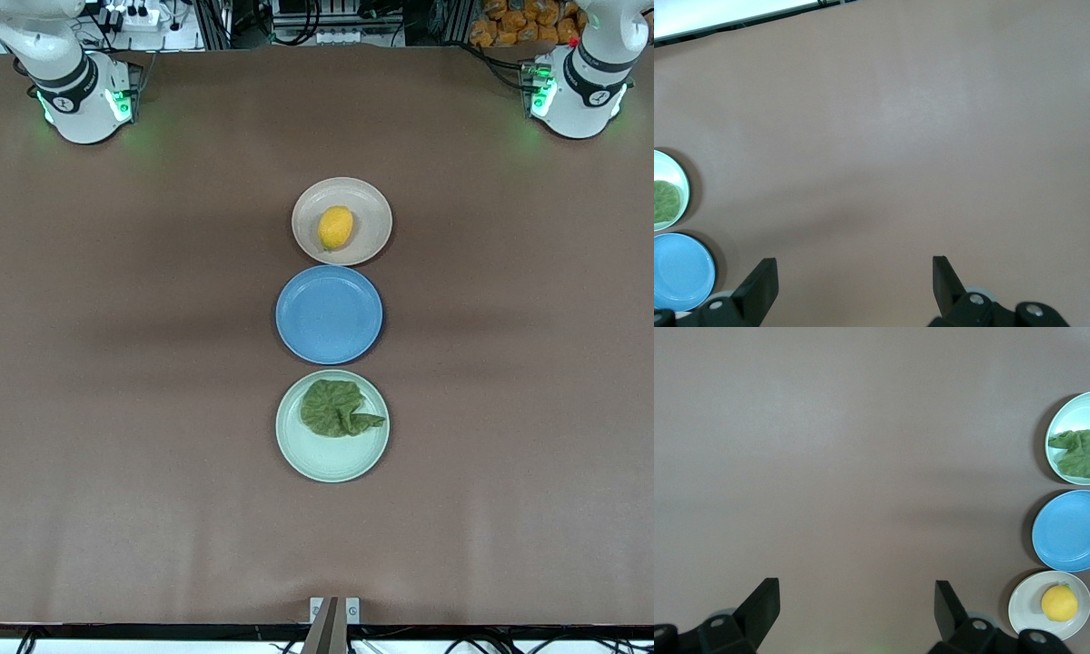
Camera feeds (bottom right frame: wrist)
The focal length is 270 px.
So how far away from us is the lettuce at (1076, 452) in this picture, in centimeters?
56.6 cm
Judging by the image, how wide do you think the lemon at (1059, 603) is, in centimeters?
7.8 cm
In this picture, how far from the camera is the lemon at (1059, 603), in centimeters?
60.0 cm
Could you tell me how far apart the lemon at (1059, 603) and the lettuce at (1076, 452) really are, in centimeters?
34.2 cm
